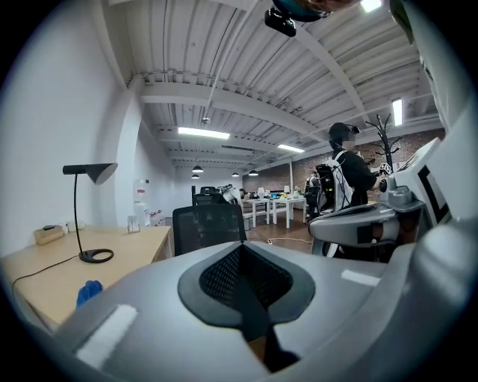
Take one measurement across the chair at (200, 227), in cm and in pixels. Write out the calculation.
Physical size ≈ 47.7 cm
Edges: (174, 232), (243, 221)
Size in the image = sqrt((243 - 174)^2 + (232 - 221)^2) = 70 px
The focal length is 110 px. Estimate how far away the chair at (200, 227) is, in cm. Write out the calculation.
Distance from the camera = focal length * physical size / size in the image = 110 * 47.7 / 70 = 75.0 cm
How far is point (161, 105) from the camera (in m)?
1.896
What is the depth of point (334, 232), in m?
0.095
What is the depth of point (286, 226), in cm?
299.3
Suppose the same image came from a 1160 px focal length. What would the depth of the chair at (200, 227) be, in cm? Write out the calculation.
Distance from the camera = focal length * physical size / size in the image = 1160 * 47.7 / 70 = 790.5 cm
